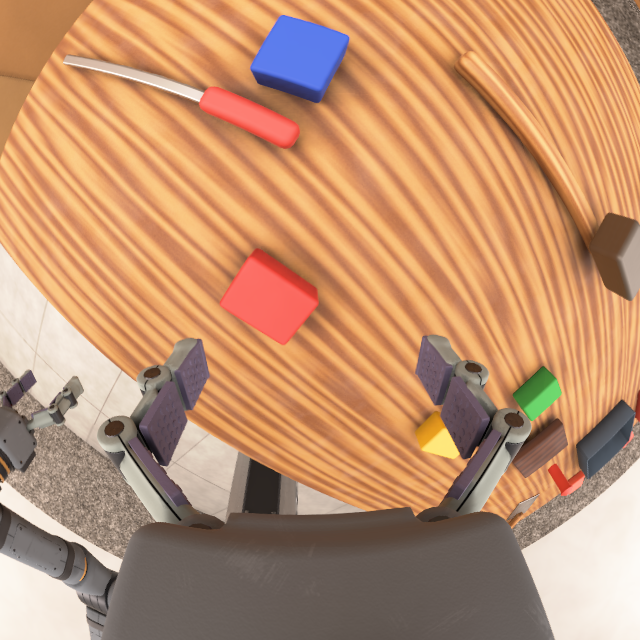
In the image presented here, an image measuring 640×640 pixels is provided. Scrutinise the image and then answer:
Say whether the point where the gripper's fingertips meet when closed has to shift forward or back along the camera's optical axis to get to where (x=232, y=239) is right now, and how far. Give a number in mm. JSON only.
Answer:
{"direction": "forward", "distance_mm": 115}

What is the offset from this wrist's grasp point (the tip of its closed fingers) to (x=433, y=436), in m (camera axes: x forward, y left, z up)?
(0.199, -0.152, -0.135)

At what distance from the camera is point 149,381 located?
0.320ft

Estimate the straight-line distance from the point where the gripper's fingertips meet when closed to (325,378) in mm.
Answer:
195

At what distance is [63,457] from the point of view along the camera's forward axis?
52.27 inches

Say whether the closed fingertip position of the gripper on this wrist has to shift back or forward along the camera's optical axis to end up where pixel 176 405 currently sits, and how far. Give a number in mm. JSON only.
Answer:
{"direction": "back", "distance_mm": 38}

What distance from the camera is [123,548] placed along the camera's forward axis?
3.996ft

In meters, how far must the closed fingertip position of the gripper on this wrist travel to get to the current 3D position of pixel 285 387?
0.205

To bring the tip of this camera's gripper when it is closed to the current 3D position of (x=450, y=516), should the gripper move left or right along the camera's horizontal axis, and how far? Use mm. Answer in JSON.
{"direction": "right", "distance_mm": 34}

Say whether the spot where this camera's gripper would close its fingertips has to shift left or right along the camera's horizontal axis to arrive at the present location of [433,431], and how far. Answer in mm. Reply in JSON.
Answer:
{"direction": "right", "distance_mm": 153}

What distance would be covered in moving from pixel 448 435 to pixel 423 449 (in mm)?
38

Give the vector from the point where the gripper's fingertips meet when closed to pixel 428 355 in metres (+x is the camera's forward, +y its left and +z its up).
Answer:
(-0.012, -0.054, 0.001)

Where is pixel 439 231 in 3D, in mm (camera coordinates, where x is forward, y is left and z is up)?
(257, -116, 86)

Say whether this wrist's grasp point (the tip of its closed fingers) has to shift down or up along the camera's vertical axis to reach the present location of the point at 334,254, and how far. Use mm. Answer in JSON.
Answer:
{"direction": "up", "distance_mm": 79}

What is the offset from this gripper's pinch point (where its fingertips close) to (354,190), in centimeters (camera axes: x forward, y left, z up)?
(10.0, -3.4, 13.3)

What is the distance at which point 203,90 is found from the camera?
18.0cm

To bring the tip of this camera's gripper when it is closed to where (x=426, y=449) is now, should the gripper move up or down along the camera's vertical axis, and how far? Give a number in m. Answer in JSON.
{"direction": "down", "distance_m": 0.156}

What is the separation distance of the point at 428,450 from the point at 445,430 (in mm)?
41

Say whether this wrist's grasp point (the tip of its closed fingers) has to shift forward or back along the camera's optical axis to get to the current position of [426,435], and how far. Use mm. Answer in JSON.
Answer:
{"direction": "forward", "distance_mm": 211}

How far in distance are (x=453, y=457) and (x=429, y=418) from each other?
8.0 centimetres
